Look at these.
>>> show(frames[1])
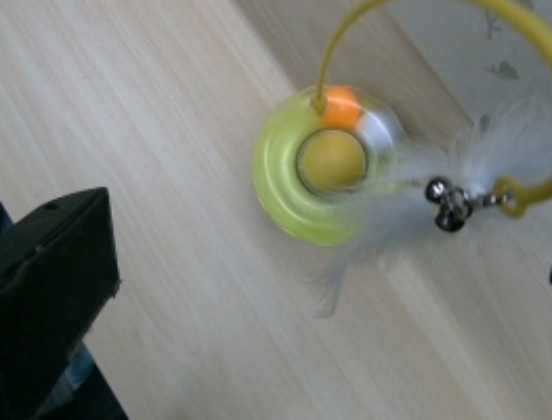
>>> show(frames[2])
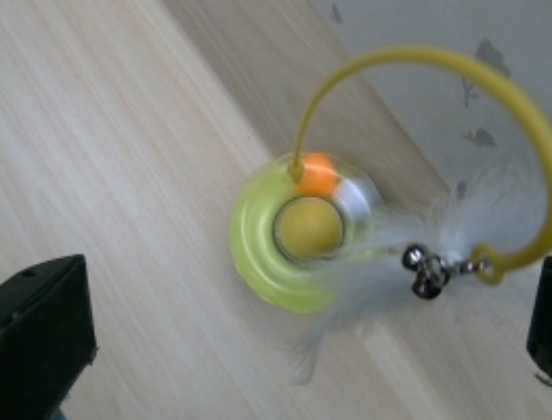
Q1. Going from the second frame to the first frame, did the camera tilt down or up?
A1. Down

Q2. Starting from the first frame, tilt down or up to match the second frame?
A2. Up

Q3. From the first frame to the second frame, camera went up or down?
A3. Up

